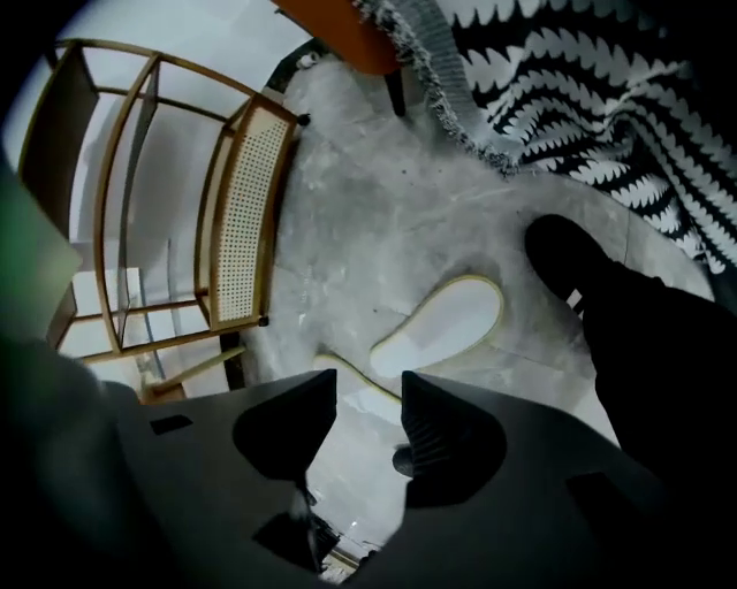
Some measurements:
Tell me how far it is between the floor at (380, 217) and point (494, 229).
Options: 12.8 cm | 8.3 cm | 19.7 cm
19.7 cm
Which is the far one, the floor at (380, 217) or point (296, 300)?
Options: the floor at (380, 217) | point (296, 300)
point (296, 300)
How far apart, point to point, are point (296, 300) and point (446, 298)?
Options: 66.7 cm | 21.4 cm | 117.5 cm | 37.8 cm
37.8 cm
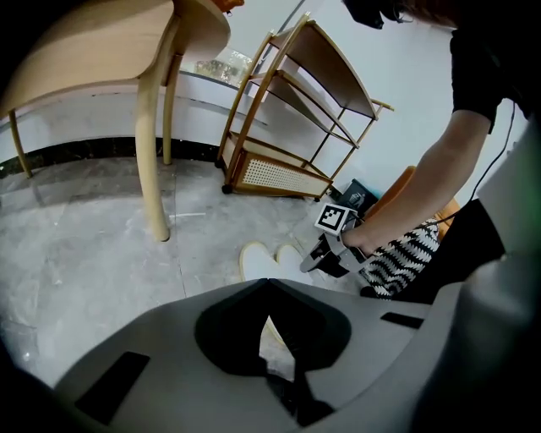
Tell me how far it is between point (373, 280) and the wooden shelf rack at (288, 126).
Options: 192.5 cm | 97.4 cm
97.4 cm
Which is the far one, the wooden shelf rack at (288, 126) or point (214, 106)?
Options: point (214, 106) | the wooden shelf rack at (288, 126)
the wooden shelf rack at (288, 126)
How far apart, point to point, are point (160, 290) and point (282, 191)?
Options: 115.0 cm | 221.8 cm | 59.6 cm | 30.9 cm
59.6 cm
